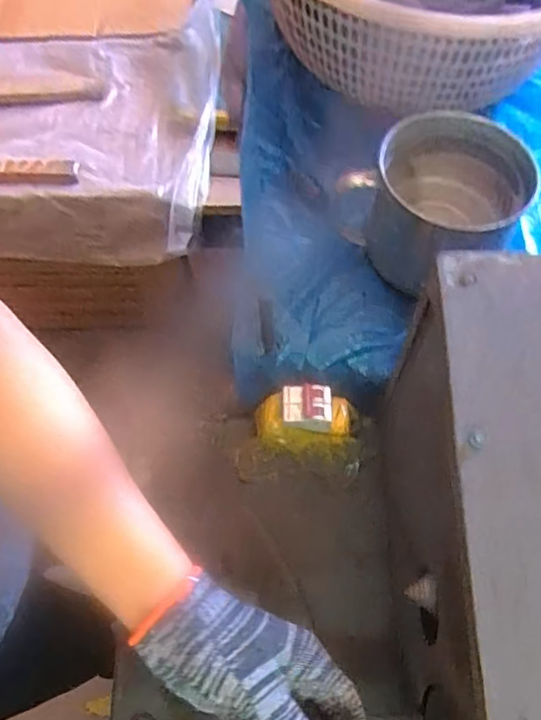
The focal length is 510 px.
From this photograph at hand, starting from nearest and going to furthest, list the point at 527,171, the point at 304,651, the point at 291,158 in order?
the point at 304,651
the point at 527,171
the point at 291,158

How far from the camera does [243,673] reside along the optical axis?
233 millimetres

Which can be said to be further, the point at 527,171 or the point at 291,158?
the point at 291,158

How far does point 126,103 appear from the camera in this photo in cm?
135.8

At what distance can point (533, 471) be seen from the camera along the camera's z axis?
0.909 feet

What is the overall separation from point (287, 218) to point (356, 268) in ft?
0.336

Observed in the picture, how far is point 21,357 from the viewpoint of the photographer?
0.330 meters

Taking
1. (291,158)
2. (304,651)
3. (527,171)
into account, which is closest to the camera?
(304,651)

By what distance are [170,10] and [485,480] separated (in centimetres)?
147.6

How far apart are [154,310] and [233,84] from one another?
560 mm

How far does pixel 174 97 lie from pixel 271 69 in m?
0.649

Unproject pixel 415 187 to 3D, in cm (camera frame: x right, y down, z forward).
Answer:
(14.8, -14.5, 57.2)

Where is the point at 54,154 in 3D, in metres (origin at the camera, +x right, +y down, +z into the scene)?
(-0.420, -0.352, 1.261)

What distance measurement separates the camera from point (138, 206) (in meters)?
1.234

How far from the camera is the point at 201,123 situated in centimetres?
123.0

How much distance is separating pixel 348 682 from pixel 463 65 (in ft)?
1.926

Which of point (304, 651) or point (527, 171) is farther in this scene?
point (527, 171)

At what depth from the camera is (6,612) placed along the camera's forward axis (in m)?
0.372

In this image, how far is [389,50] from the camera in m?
0.620

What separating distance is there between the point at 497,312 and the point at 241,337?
24.9 centimetres

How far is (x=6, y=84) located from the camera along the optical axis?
1.458 metres

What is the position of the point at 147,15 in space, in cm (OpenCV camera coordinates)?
(-25.8, -69.9, 151.0)
